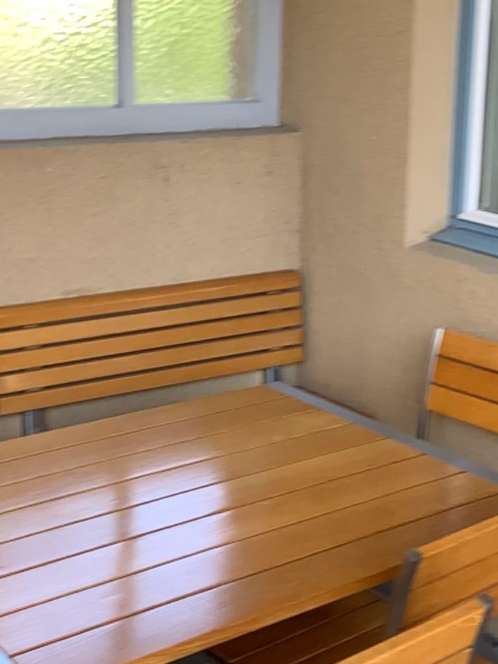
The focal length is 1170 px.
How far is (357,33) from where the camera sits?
345 cm

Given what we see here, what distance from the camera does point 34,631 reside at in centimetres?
177

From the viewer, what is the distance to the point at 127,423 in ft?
8.74

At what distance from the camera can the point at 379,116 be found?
343 centimetres

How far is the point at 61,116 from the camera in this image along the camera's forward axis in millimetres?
3419

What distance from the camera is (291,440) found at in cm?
258

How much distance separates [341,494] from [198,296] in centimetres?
143

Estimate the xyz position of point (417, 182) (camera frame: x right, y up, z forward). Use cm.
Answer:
(48, 43, 335)

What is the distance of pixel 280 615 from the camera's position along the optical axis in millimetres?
1931

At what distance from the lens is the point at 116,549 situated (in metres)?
2.06

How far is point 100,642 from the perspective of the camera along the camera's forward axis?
68.9 inches

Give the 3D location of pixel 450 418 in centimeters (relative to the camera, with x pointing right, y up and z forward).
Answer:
(53, -22, 312)

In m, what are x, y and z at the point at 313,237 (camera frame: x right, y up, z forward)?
(0.21, 0.31, 3.78)
